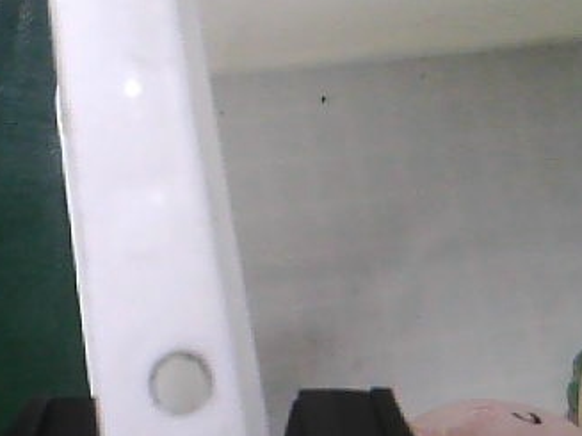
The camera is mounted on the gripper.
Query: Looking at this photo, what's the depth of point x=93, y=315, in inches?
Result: 3.5 inches.
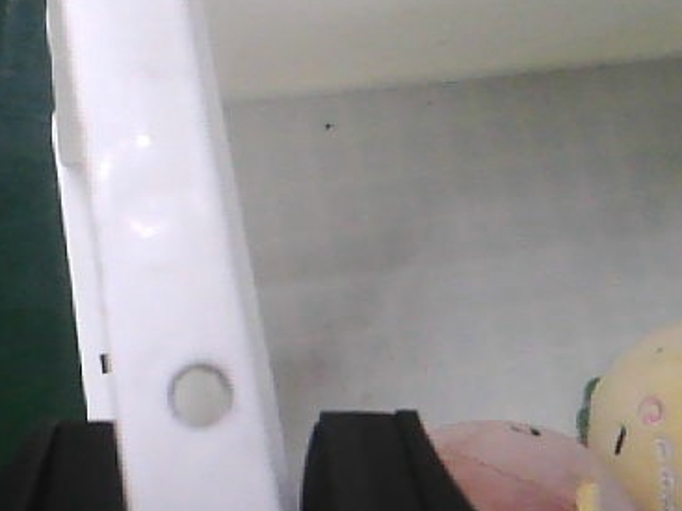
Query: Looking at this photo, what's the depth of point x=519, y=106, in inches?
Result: 14.6 inches.
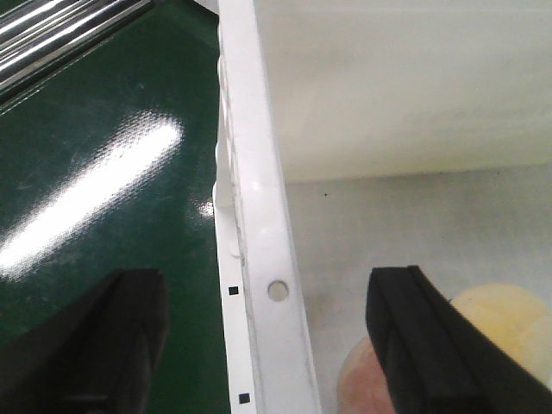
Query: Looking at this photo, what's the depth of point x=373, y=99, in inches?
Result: 10.9 inches.
